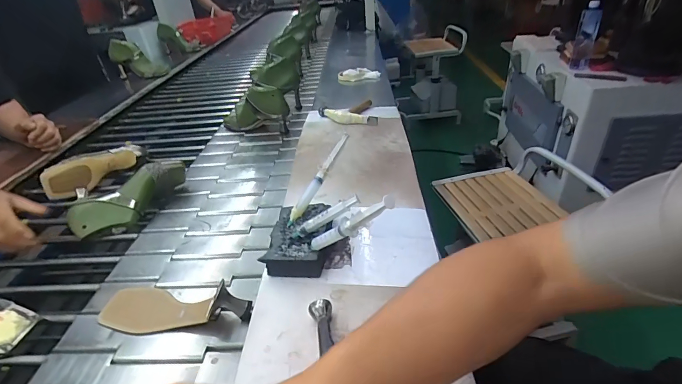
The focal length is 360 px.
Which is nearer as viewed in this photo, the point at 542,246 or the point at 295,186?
the point at 542,246

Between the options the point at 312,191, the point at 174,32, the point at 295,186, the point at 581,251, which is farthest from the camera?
the point at 174,32

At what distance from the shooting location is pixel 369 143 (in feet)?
2.669

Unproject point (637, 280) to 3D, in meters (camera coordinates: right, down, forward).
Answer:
(0.218, 0.065, 0.268)

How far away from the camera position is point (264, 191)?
2.671ft

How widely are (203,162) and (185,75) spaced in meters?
1.114

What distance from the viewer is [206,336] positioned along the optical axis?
51.0 cm

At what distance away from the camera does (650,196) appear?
0.275 meters

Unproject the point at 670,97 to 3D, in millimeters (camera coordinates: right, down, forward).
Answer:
(1115, -319, 1228)

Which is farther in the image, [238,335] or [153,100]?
[153,100]

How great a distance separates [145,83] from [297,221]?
1.443 metres

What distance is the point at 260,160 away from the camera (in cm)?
94.8

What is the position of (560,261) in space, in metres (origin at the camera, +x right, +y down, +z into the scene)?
(0.180, 0.057, 0.299)

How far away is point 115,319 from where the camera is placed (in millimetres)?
537

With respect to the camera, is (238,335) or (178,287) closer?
(238,335)

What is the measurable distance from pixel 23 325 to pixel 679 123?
1888 mm

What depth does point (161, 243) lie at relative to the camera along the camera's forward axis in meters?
0.681

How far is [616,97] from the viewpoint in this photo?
1.254 metres

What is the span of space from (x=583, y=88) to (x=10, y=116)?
1.928 metres

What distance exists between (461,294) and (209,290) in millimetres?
424

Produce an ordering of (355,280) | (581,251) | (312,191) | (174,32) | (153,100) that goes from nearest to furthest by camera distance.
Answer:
(581,251), (355,280), (312,191), (153,100), (174,32)

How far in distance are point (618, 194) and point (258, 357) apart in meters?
0.385

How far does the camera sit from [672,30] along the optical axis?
3.302 feet
